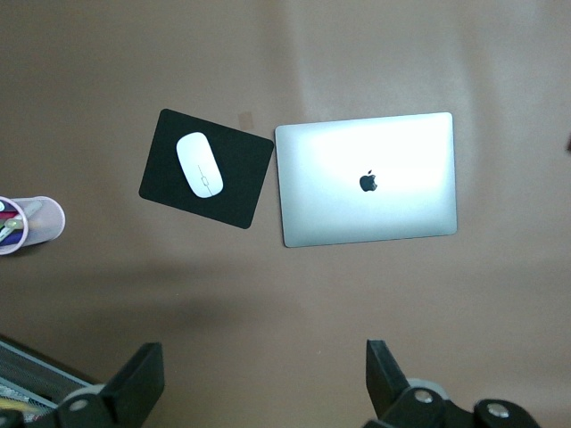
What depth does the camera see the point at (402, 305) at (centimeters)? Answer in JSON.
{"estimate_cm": 62.2}
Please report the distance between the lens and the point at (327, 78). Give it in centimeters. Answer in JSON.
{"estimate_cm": 58.9}
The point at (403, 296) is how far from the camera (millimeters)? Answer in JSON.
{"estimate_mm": 620}
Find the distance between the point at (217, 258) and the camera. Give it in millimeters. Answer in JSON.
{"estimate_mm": 621}
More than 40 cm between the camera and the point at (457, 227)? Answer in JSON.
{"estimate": true}
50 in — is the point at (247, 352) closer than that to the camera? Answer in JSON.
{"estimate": true}
